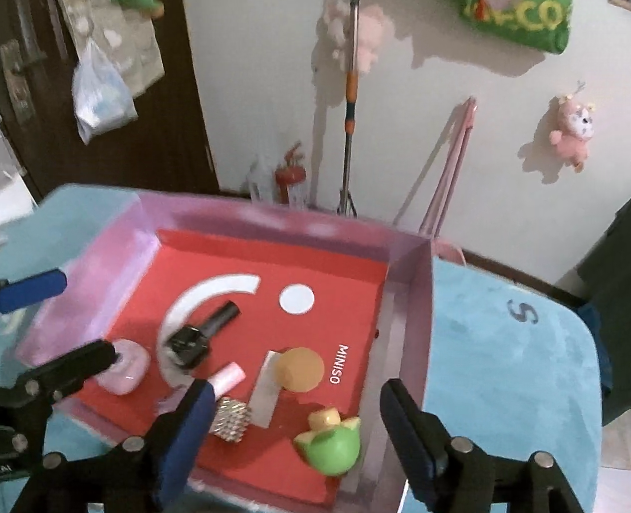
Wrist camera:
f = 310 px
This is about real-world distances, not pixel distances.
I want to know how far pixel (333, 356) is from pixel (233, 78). Approx. 1210 mm.
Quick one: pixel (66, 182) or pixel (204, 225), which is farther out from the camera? Pixel (66, 182).
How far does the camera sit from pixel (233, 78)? Approx. 1066 mm.
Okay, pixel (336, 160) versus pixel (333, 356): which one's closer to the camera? Pixel (333, 356).
